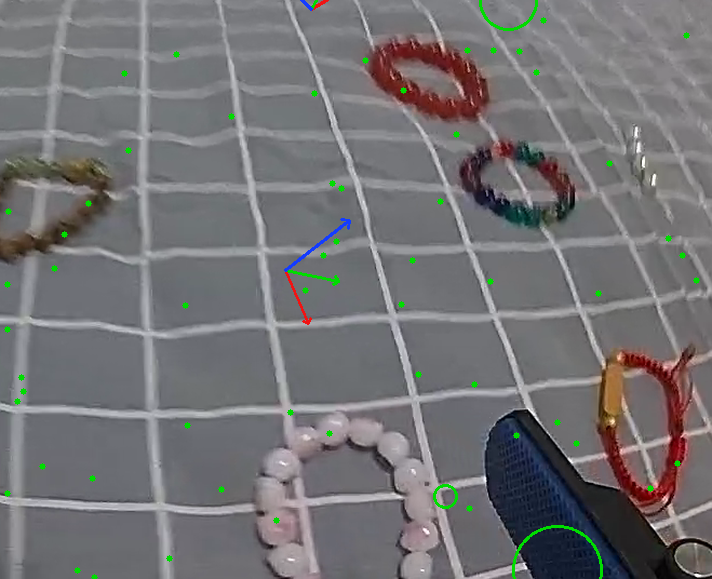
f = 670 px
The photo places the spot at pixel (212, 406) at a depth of 23.5cm.
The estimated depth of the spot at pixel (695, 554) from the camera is 7.6cm.
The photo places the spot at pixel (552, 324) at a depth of 29.5cm.
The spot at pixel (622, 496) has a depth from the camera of 9.1cm.
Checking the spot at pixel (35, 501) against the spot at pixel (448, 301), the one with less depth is the spot at pixel (35, 501).
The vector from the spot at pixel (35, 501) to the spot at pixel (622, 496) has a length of 18.3cm.
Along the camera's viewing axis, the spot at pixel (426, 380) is 26.1cm out.
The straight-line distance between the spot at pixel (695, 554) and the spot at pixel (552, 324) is 22.4cm.
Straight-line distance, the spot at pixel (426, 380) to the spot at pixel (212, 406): 8.4cm.
